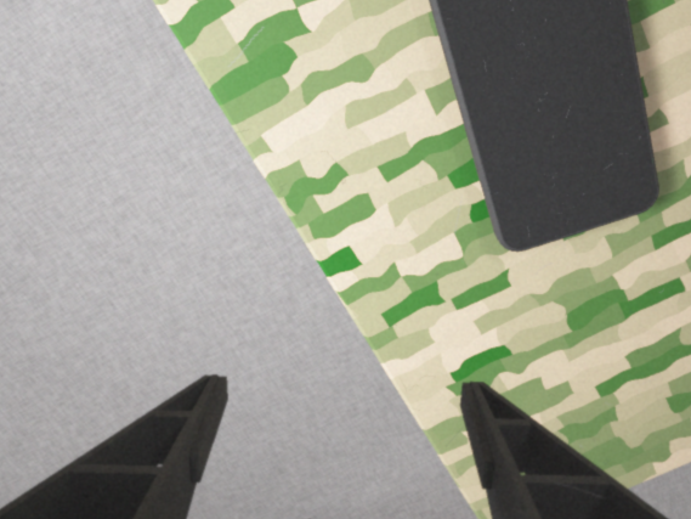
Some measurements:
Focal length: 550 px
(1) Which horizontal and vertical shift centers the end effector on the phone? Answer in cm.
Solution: Right: 7.2 cm, then up: 6.2 cm.
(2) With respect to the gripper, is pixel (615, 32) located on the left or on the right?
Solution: Right.
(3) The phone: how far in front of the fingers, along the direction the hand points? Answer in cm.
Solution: About 11.9 cm.
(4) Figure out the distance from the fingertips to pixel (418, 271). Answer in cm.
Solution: About 13.4 cm.
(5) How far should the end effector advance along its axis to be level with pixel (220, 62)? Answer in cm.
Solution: About 12.3 cm.
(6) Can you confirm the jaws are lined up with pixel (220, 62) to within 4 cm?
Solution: No.
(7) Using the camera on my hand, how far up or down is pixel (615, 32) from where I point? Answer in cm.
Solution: Up: 6.8 cm.
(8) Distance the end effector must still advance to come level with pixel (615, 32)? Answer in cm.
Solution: About 11.9 cm.
